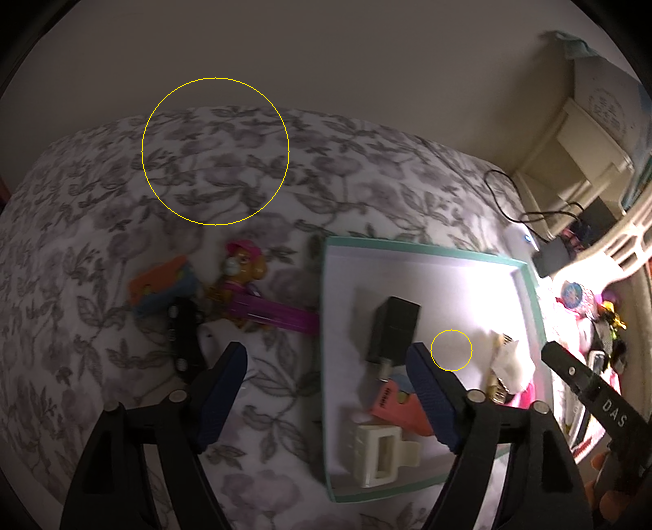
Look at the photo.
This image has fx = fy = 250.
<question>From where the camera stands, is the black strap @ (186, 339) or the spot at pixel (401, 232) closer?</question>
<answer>The black strap @ (186, 339).</answer>
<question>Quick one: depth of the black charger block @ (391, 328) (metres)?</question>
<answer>Approximately 0.187m.</answer>
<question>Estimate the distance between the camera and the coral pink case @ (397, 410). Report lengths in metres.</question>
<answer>Approximately 0.176m.</answer>
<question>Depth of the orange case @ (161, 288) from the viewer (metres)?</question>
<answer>Approximately 0.191m.</answer>
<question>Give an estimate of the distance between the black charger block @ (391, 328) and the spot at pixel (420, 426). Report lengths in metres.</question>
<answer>Approximately 0.090m.</answer>
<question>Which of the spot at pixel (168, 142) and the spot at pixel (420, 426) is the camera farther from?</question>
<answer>The spot at pixel (168, 142).</answer>
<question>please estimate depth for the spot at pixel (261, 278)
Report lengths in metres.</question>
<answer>Approximately 0.231m.</answer>
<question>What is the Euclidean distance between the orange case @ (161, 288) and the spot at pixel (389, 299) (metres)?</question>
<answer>Approximately 0.200m.</answer>
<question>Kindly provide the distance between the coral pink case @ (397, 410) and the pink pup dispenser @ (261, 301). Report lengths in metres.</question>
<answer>Approximately 0.140m.</answer>
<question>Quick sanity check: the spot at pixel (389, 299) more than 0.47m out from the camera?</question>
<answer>No.</answer>
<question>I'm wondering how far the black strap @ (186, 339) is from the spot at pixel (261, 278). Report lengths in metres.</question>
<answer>Approximately 0.091m.</answer>
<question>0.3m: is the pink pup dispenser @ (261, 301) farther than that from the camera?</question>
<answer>No.</answer>
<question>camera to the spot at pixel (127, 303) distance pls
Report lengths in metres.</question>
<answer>Approximately 0.195m.</answer>
